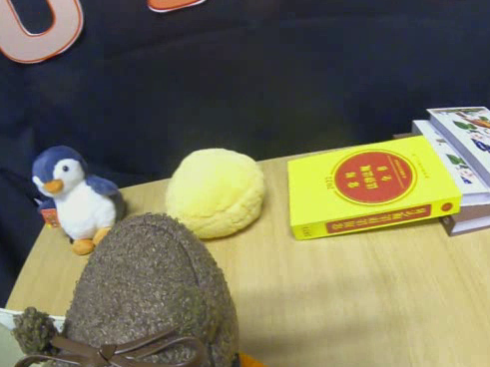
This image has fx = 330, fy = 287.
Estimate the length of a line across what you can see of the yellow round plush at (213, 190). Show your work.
Actual size ≈ 15.9 cm
Edge pixels: (177, 166), (256, 219)
Size in pixels = √((256 - 177)² + (219 - 166)²) = 95 px
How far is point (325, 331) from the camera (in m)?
0.38
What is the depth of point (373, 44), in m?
0.49
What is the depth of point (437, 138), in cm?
48.7
